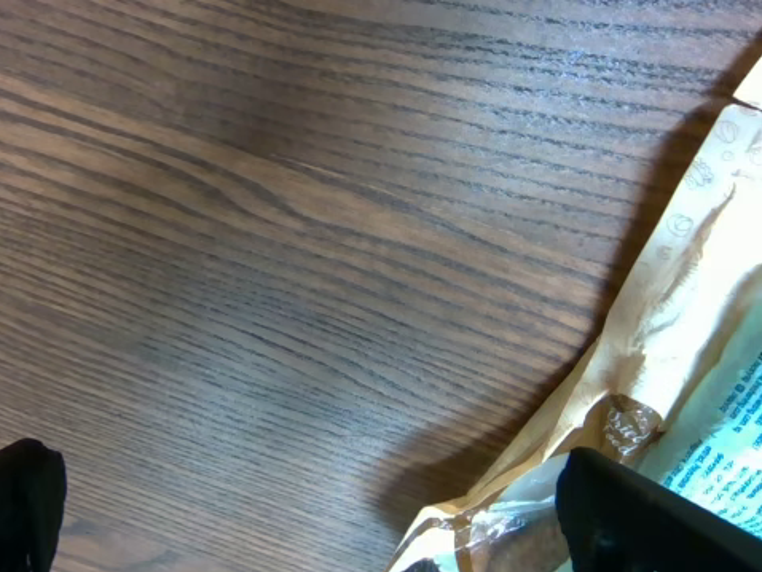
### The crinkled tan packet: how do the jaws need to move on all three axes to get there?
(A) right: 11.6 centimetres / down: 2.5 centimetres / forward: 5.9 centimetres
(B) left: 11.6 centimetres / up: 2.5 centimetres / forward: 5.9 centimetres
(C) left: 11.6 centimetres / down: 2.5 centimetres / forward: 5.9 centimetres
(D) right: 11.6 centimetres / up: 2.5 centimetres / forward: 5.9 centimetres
(D)

